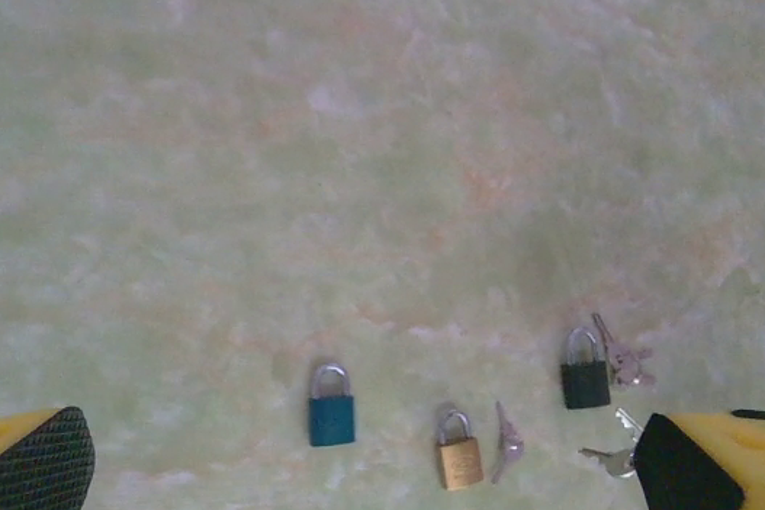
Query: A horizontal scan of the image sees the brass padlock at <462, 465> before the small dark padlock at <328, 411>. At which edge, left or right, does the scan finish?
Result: left
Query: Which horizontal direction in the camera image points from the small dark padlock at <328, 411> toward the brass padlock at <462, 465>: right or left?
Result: right
